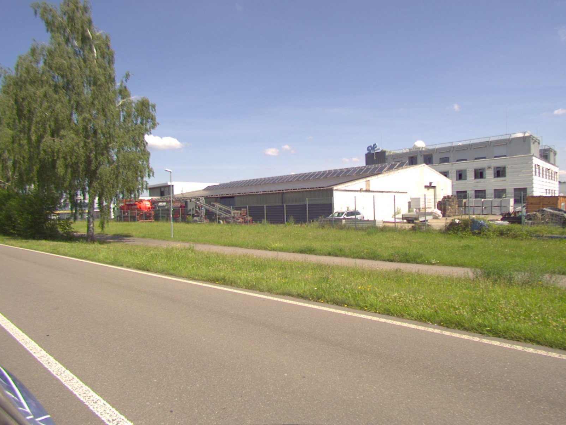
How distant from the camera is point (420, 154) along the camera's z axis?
68056mm

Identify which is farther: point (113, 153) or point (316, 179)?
point (316, 179)

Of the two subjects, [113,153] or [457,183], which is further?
[457,183]

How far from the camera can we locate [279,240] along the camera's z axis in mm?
22939

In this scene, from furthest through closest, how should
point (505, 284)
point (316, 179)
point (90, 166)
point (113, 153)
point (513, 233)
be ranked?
point (316, 179) → point (113, 153) → point (90, 166) → point (513, 233) → point (505, 284)

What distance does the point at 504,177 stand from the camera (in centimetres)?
5763

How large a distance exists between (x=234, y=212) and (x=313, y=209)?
331 inches

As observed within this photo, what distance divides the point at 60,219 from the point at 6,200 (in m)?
12.1

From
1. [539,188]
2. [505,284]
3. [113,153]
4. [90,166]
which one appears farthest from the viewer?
[539,188]

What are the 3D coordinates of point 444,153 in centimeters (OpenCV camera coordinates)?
(3011, -1061, 6476)

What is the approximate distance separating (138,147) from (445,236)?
2133 cm

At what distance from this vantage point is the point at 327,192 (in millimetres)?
32687

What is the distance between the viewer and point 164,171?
26463mm

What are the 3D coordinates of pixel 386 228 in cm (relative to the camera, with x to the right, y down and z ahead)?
(685, 105, 2322)

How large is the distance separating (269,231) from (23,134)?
17837 mm

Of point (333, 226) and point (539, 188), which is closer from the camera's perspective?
point (333, 226)

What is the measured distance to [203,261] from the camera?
35.0ft

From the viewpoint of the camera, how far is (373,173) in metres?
41.5

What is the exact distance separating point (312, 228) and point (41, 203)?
67.4 ft

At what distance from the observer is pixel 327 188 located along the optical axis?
108 ft

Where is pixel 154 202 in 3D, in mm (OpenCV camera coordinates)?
(-18450, -1416, 51448)

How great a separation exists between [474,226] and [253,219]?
18932 mm

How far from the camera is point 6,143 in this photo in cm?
2769
